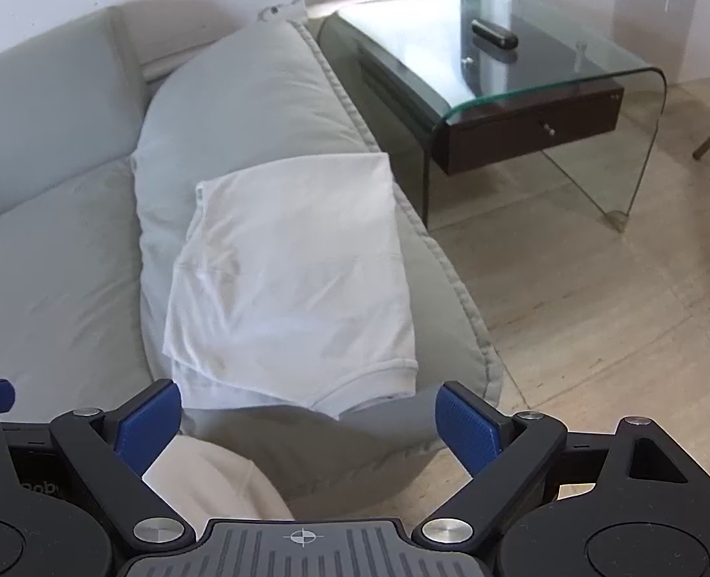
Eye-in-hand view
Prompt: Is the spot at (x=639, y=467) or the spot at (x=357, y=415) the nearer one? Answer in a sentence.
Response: The spot at (x=639, y=467) is nearer.

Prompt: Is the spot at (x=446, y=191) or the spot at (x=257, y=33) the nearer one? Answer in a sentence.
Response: The spot at (x=257, y=33) is nearer.

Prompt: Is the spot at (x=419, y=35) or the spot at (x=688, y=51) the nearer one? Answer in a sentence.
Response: The spot at (x=419, y=35) is nearer.

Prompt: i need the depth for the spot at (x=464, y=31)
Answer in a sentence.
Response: Its depth is about 31.1 inches.

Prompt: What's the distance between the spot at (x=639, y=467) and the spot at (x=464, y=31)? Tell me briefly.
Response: Roughly 34.7 inches in a straight line.

